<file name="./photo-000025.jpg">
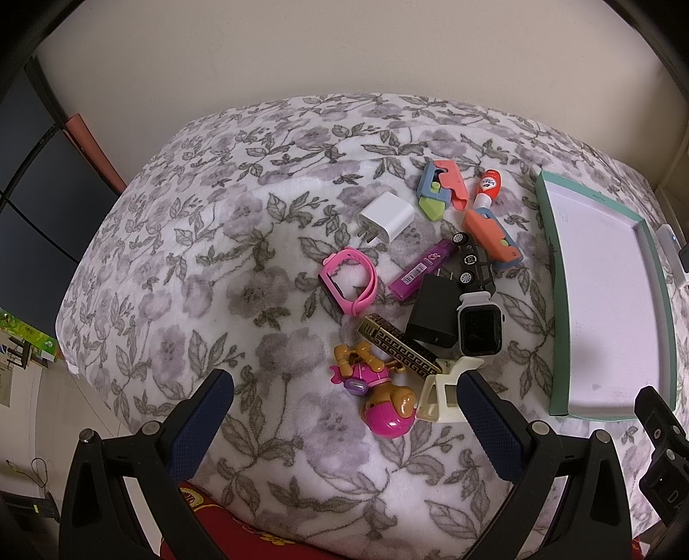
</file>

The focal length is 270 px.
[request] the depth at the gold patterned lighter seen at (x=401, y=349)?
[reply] 0.198 m.
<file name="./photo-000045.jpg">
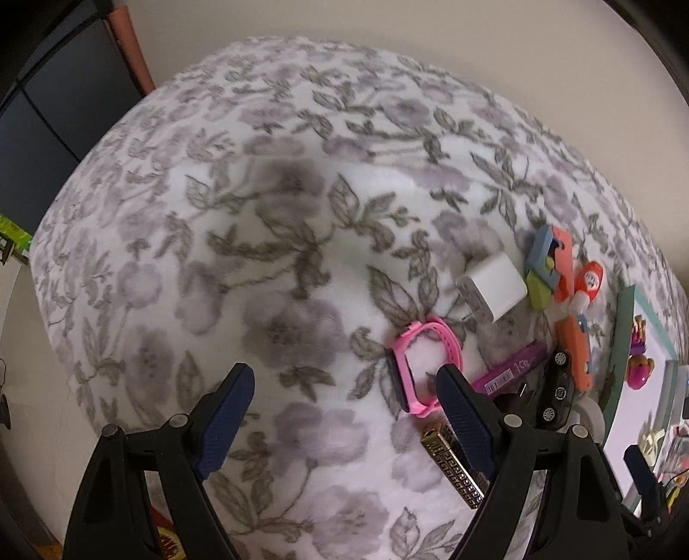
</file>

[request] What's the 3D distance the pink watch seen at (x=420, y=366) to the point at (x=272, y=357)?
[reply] 0.104 m.
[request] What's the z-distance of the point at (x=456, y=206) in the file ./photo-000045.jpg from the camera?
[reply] 0.216 m.
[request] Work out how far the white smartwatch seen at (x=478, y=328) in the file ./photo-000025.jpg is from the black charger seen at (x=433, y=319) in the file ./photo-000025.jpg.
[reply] 0.037 m.
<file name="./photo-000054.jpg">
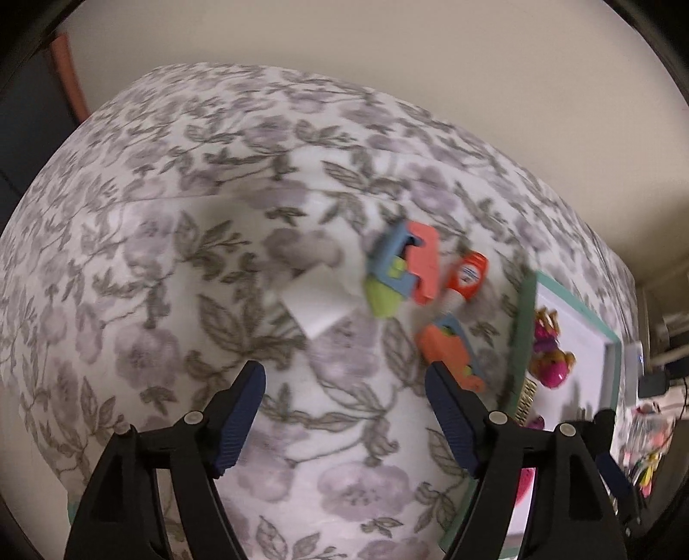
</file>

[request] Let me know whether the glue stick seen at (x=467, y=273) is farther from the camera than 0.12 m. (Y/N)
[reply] Y.
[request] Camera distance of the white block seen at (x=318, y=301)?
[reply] 0.184 m.
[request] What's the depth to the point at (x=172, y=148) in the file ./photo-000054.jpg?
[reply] 0.247 m.
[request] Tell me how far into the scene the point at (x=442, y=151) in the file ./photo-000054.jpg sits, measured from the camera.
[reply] 0.298 m.
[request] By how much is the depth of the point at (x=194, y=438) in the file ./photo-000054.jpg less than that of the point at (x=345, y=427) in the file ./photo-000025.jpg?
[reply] 0.133 m.
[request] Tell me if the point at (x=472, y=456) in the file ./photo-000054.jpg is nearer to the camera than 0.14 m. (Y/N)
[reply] Y.
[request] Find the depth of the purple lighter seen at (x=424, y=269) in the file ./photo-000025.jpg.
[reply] 0.233 m.
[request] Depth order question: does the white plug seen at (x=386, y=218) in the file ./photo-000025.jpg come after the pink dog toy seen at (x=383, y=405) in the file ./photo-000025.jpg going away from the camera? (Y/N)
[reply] Y.
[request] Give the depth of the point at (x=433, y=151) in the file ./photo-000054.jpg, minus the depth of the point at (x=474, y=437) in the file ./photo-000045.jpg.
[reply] 0.221 m.
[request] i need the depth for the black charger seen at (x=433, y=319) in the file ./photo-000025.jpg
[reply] 0.195 m.
